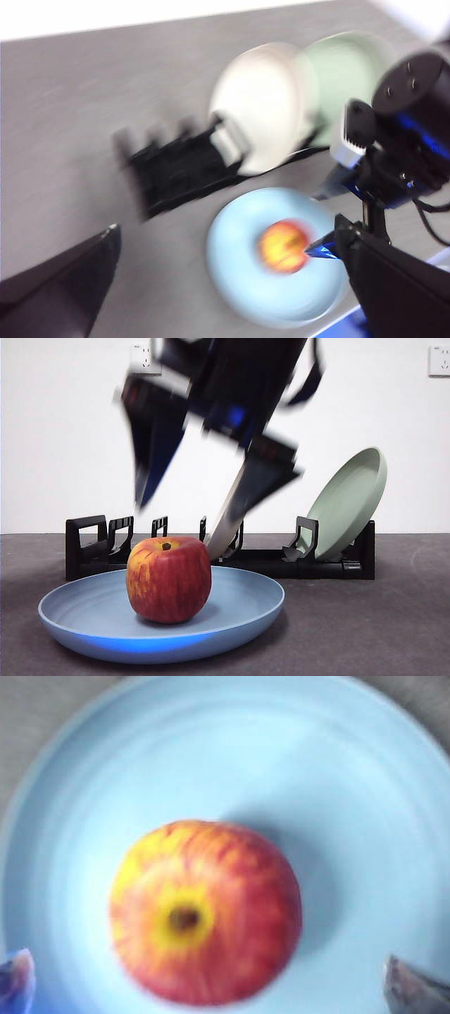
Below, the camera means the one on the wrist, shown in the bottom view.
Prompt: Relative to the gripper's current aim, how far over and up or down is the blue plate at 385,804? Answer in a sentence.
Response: To center the blue plate at 385,804 on the tool axis, the gripper moves 7.2 cm to the right and 2.2 cm up.

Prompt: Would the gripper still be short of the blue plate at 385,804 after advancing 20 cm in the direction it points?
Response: No.

